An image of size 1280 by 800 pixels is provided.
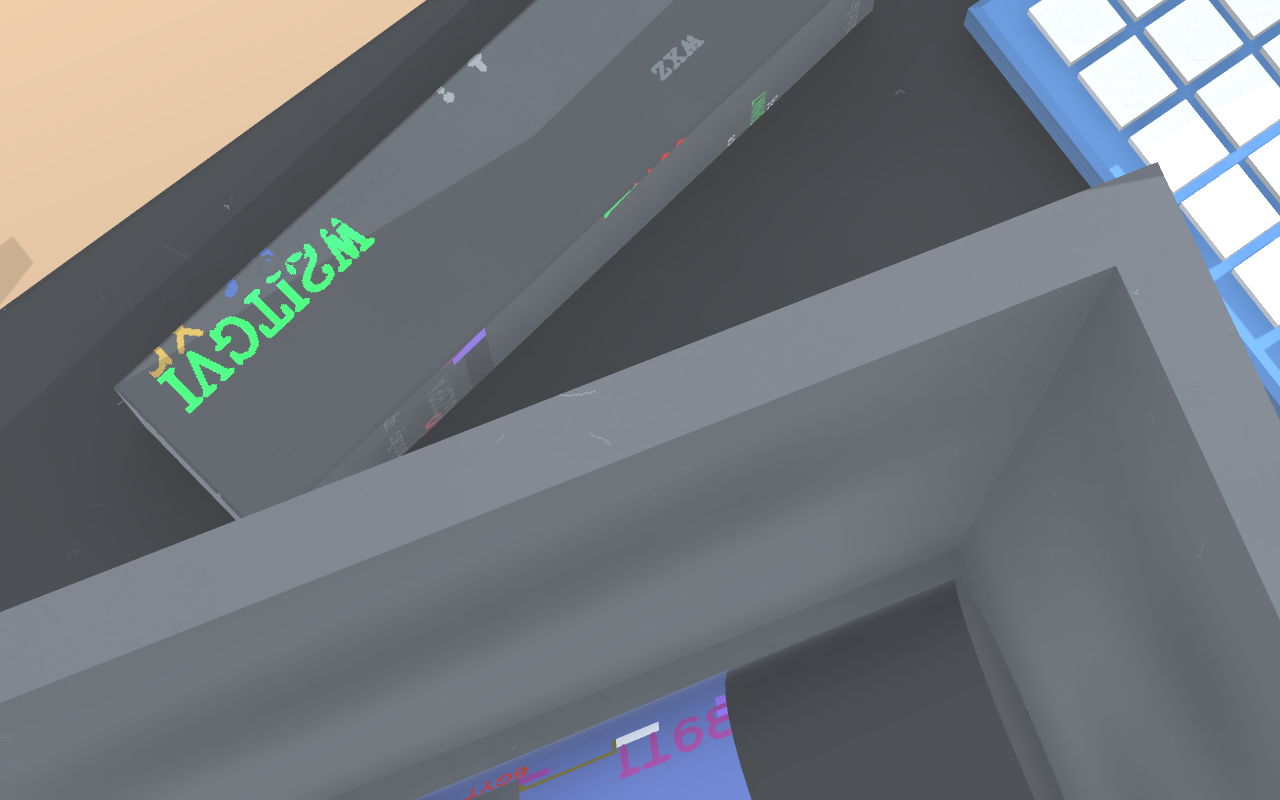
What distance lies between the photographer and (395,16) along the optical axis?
3.759 feet

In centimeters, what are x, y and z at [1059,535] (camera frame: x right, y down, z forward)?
(7.7, 2.5, 49.3)

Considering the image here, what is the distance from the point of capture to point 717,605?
0.54 m

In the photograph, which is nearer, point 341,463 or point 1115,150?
point 341,463

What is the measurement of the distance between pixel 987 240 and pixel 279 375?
0.743 feet

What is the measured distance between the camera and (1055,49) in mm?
616

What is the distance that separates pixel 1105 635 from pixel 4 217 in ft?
2.18

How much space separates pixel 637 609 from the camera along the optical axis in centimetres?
51.0

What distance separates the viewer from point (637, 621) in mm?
524

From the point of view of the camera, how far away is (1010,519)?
53.1cm

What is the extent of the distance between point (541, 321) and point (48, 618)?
0.25 meters

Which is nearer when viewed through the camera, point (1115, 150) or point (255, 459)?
point (255, 459)

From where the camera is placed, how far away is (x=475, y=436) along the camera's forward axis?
1.259 ft

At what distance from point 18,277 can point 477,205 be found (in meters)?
0.57

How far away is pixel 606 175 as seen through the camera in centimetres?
58.7

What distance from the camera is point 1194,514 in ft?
1.31

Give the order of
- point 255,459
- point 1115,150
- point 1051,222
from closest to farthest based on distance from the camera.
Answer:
1. point 1051,222
2. point 255,459
3. point 1115,150

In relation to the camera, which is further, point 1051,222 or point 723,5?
point 723,5

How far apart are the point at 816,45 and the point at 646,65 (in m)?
0.05

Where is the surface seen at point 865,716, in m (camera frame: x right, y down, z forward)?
(0.034, 0.048, 0.410)

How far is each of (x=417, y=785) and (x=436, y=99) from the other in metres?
0.15

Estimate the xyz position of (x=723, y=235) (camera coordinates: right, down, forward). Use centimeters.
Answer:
(1.9, -3.8, 62.1)

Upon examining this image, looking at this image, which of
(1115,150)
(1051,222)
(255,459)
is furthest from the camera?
(1115,150)
